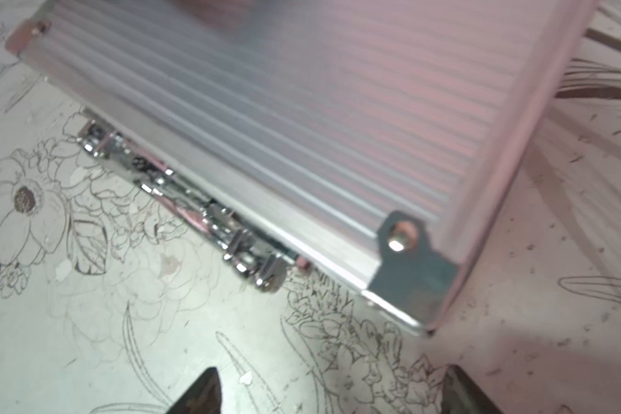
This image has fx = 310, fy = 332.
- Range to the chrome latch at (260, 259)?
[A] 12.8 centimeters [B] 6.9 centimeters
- A
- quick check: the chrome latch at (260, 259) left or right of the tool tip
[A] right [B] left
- B
